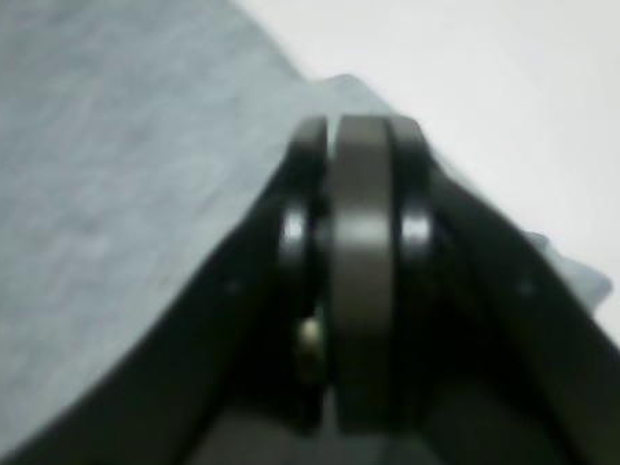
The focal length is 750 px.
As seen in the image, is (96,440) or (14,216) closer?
(96,440)

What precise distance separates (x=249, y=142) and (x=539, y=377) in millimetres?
162

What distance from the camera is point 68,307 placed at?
0.728 feet

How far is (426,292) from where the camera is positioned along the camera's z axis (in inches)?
3.59

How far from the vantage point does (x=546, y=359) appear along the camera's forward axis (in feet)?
0.232

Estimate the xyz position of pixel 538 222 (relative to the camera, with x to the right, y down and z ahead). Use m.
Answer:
(0.067, -0.003, 0.215)

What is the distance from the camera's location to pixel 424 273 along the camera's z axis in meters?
0.091

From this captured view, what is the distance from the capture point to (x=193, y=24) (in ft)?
0.745

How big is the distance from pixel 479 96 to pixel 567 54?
30 mm

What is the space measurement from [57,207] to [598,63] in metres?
0.165

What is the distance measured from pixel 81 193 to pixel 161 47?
0.160ft

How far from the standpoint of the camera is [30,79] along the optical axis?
228 millimetres

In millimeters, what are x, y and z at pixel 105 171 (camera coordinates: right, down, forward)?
(-59, -18, 224)

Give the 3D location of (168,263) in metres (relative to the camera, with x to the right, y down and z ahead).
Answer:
(-0.040, 0.009, 0.220)

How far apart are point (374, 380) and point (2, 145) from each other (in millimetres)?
169

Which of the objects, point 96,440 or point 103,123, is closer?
point 96,440

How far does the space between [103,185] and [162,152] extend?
0.063 ft

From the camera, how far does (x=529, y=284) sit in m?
0.082

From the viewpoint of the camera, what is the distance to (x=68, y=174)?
22.4 cm

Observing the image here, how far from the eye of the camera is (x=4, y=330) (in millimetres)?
222
